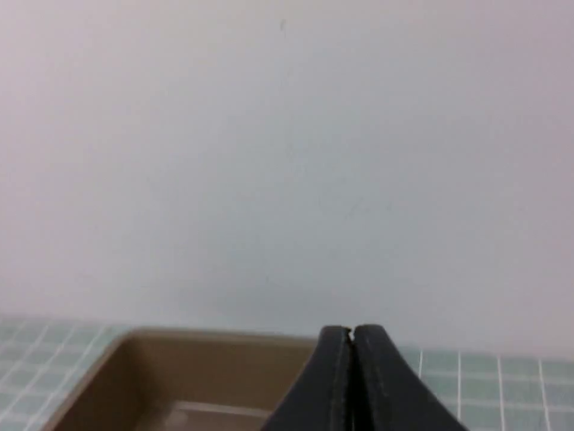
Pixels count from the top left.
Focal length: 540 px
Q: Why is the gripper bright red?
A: It isn't red; it's black.
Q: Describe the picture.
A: A brown open box sits on a pale tiled or gridded surface against a plain light wall, with a dark gripper at the bottom edge.
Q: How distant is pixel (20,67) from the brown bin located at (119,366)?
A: About 36.9cm apart.
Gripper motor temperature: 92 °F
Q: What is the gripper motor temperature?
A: The gripper motor temperature is 92 °F.
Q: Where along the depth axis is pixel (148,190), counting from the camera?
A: Roughly 70.8cm.
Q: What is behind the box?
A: A plain, light-coloured wall is behind the box.
